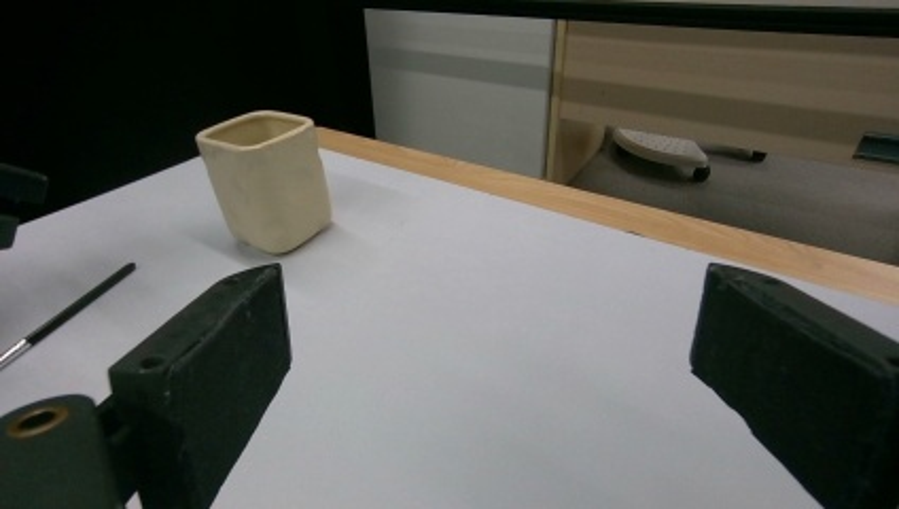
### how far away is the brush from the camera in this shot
37.0cm

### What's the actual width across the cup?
9.4cm

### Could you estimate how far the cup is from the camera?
37.5cm

